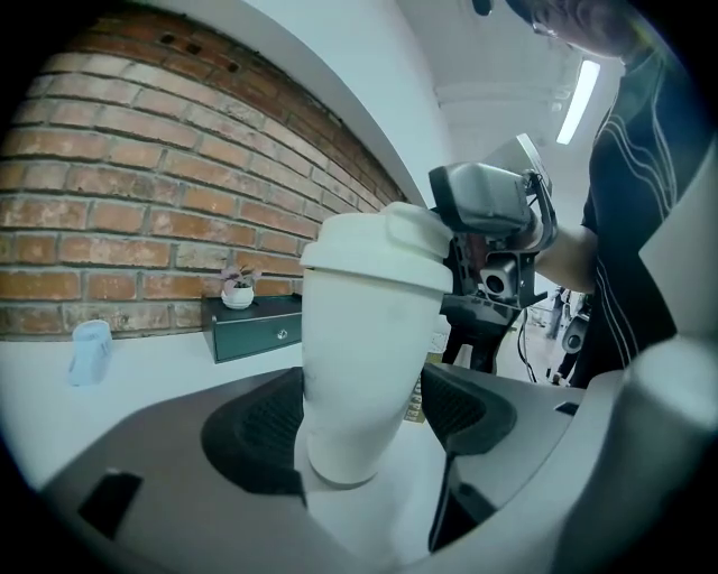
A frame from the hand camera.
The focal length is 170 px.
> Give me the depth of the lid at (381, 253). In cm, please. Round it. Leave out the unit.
6
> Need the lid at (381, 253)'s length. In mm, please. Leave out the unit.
55
